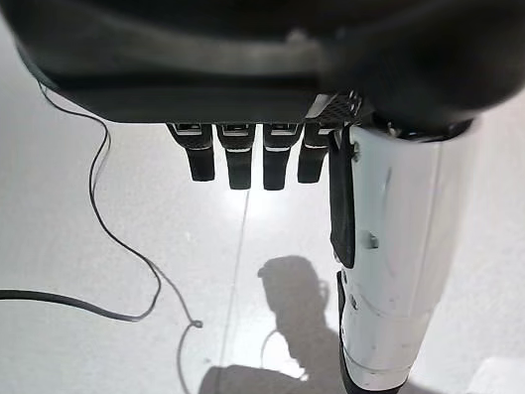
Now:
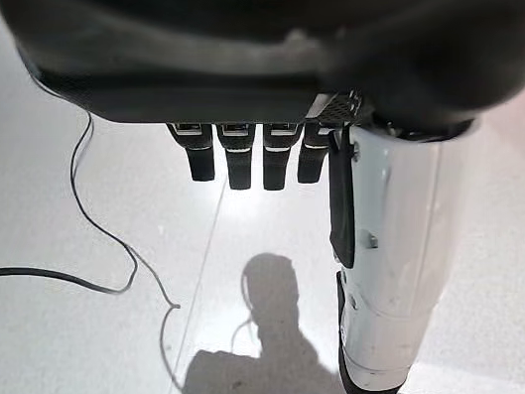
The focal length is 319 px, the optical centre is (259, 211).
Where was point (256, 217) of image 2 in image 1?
[287, 214]
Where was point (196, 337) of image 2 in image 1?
[236, 348]
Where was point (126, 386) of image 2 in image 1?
out of view
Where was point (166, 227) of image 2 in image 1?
[193, 233]
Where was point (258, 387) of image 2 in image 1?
out of view
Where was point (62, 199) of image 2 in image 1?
[84, 214]
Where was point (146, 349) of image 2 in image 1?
[184, 364]
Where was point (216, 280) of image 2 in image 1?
[252, 284]
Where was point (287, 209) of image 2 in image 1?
[319, 203]
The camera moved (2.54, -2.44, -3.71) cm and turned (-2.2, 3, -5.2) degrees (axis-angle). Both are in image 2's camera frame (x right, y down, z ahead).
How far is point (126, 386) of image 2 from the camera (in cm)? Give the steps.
In image 1: out of view, so can't triangulate
Depth by eye ~ 47.6 cm
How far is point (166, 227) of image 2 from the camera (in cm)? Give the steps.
In image 1: (193, 233)
Lens distortion: small
Corrected for the turn = (193, 233) rotated by (2.2, -3, 5.2) degrees = (174, 214)
Shift in y = 214 - 227 = -13 px
Pixels from centre = 214 - 211 = 3 px
Depth = (focal length * move down - pixels from centre * move ahead) / shift = (319 * (-2.44) - 3 * (-3.71)) / (-13) = (-778.36 - (-11.13)) / (-13) = -767.23 / (-13) = 59.0 cm
